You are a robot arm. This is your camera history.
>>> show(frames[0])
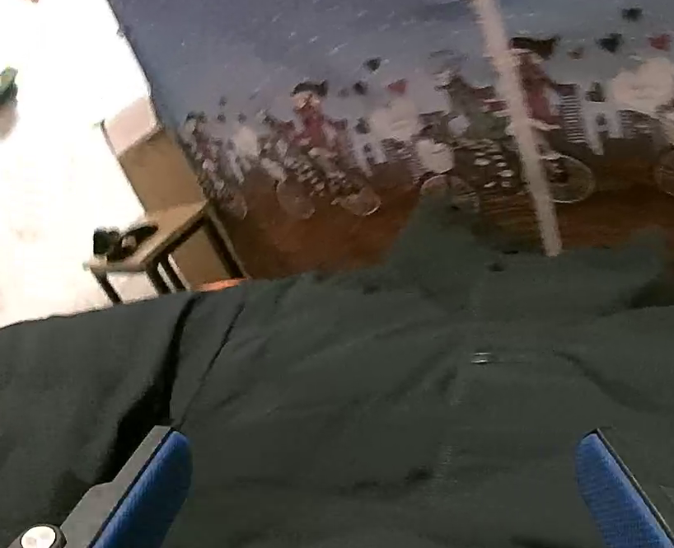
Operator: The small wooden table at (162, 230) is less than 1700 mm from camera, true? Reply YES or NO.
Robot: YES.
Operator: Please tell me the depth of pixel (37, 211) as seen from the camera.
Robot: 1774 mm.
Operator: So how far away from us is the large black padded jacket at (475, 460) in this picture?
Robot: 253 mm.
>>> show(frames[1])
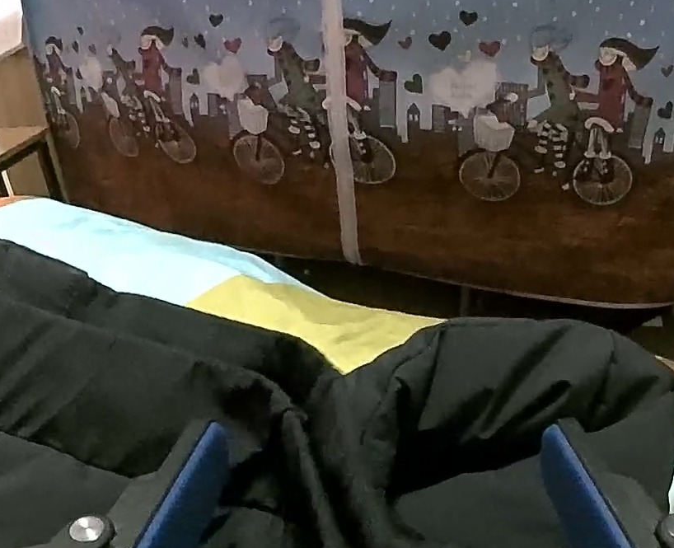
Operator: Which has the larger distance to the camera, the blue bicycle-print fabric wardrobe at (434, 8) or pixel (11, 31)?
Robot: Pixel (11, 31).
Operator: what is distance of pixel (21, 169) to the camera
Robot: 1062 mm.
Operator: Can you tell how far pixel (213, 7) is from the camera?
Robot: 687 mm.
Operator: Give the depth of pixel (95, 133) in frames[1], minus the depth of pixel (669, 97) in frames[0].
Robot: 435 mm.
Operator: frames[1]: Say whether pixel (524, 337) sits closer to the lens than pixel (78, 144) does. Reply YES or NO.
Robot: YES.
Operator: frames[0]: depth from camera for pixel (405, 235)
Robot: 403 mm.
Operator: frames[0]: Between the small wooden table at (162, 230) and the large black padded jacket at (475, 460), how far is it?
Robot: 990 mm.
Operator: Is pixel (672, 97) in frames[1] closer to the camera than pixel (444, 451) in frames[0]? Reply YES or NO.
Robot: NO.
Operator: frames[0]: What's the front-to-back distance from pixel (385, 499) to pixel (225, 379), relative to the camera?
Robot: 103 mm.
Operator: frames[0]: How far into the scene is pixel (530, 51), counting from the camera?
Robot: 578 mm.
